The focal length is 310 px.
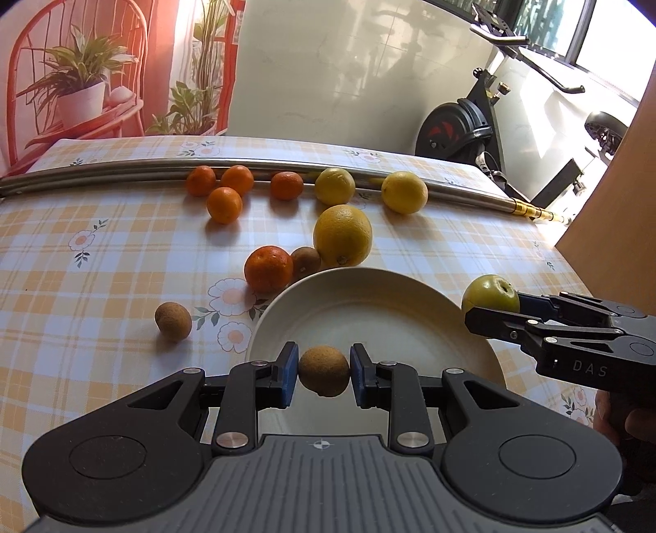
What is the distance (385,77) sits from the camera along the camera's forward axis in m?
1.24

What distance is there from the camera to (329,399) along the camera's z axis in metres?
0.20

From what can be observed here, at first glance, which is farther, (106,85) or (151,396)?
(106,85)

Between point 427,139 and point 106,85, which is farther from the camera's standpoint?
point 427,139

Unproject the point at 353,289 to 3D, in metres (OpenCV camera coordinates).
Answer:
(0.025, 0.010, 0.252)

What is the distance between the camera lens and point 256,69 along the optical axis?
108.6 centimetres

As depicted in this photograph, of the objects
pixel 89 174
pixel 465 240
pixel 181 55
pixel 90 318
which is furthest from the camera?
pixel 181 55

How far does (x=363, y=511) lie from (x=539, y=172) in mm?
1436

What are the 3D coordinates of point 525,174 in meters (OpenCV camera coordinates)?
(0.898, -0.454, 1.089)

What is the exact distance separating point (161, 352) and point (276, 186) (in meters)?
0.22

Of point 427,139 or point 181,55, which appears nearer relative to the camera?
point 181,55

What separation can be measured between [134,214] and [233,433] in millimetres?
298

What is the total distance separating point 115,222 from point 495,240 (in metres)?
0.49

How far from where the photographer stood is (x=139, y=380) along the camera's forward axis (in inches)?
6.81

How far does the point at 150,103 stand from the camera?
67.1cm

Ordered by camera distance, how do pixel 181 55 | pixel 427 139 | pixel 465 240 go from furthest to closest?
pixel 427 139 > pixel 181 55 > pixel 465 240

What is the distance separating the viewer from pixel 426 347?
0.790ft

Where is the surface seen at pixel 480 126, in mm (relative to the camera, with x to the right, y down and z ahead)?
(632, -603, 999)

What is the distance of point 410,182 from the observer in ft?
1.15

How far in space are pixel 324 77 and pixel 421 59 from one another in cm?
51.4

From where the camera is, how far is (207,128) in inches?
38.84

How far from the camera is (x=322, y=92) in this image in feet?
4.09

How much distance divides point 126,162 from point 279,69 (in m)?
1.13
